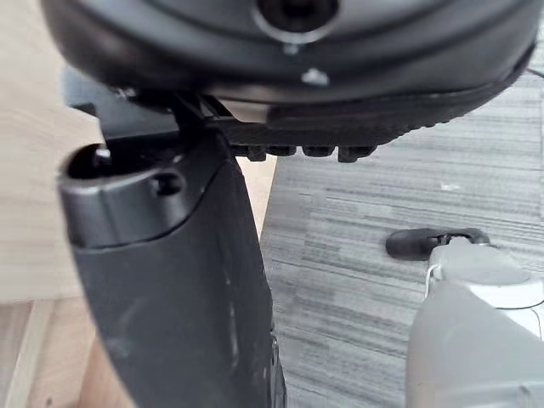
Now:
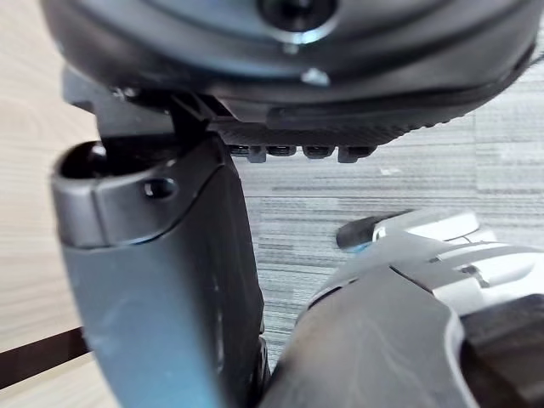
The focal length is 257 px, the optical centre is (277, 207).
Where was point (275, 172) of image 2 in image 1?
[329, 174]
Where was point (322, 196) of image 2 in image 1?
[376, 203]
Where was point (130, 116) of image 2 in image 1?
moved
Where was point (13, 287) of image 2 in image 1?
hidden
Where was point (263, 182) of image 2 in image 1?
[316, 182]
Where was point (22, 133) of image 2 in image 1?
hidden
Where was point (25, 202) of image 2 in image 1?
hidden
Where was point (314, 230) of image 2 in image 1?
[363, 235]
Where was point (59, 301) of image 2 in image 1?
hidden
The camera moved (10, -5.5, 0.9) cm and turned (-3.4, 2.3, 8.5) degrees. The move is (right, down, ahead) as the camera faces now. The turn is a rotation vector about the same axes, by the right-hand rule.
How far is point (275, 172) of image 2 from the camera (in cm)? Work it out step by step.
In image 1: (329, 174)
Lens distortion: small
Corrected for the turn = (329, 174) rotated by (3.4, -2.3, -8.5) degrees = (312, 152)
Parallax in x = 312 - 275 = 37 px
Pixels from centre = 312 - 277 = 35 px
Depth = (focal length * move right - pixels from centre * move ahead) / parallax = (257 * 10 - 35 * 0.9) / 37 = (2570 - 31.5) / 37 = 2538.5 / 37 = 68.6 cm
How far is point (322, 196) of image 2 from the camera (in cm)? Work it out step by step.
In image 1: (376, 203)
Lens distortion: small
Corrected for the turn = (376, 203) rotated by (3.4, -2.3, -8.5) degrees = (362, 174)
Parallax in x = 362 - 322 = 40 px
Pixels from centre = 362 - 277 = 85 px
Depth = (focal length * move right - pixels from centre * move ahead) / parallax = (257 * 10 - 85 * 0.9) / 40 = (2570 - 76.5) / 40 = 2493.5 / 40 = 62.3 cm
